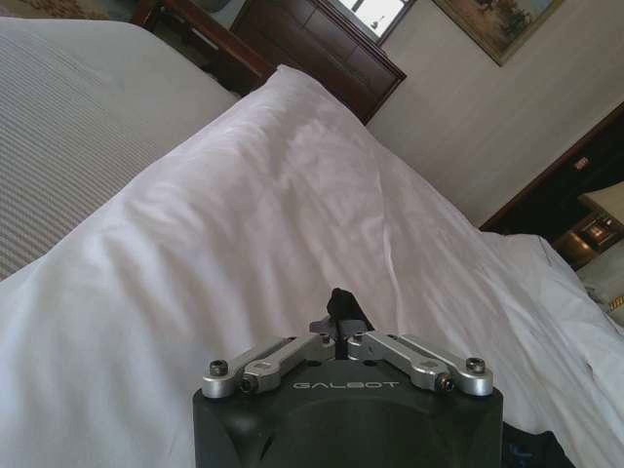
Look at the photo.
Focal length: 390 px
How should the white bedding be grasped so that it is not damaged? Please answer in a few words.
Gently, by pinching a loose fold.
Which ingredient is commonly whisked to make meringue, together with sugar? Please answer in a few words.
Egg whites
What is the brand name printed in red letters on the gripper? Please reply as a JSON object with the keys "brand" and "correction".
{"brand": "GALBOT", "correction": "The lettering is light grey or white, not red."}
If I drew a straight line from the point at pixel [68, 128] to the surface at [498, 19], how long would it be in inches? Digits only.
127.0
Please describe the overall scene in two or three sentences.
The photo shows a tilted view of a room in which rumpled white bedding fills much of the frame. Dark wooden furniture, a pale wall and part of a framed picture are visible in the background. A dark gripper with silver linkages occupies the bottom of the view.
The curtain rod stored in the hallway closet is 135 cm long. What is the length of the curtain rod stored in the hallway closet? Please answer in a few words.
135 cm
Quick one: the point at pixel [68, 128] nearer the lens than the surface at [57, 347]? Return a boolean.
false
I'd like the distance from the camera to the surface at [572, 209]. In inches, please. Digits only.
128.3
